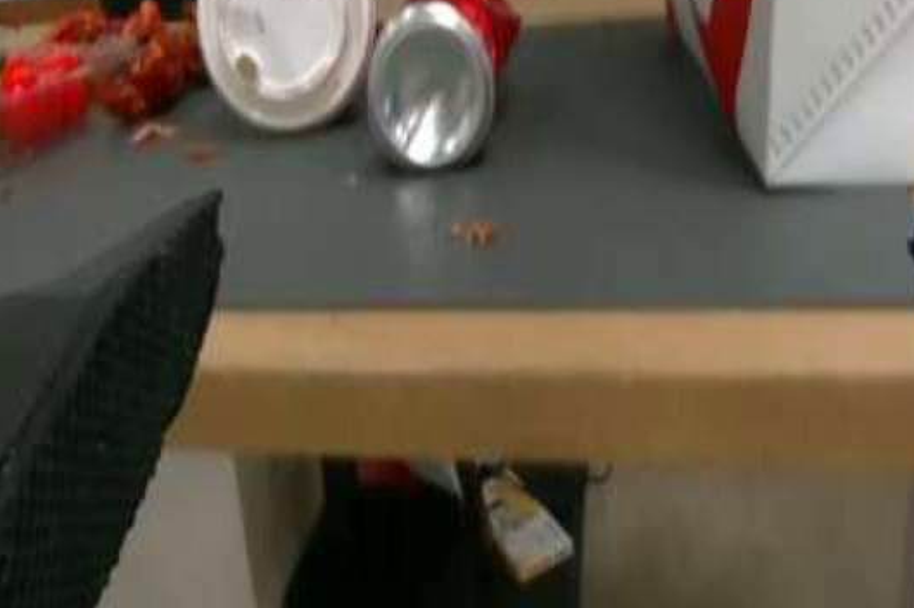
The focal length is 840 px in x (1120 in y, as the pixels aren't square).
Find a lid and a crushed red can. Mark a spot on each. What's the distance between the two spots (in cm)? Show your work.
Lid: at (287, 6), depth: about 42.4 cm
Crushed red can: at (443, 49), depth: about 35.8 cm
Offset in the image plane: about 8.6 cm
Depth offset = 42.4 - 35.8 = 6.6 cm
Total distance = sqrt(offset in the image plane^2 + depth offset^2) = sqrt(8.6^2 + 6.6^2) = 10.8 cm
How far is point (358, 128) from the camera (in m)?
0.435
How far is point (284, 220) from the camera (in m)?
0.340
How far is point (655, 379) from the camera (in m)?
0.221
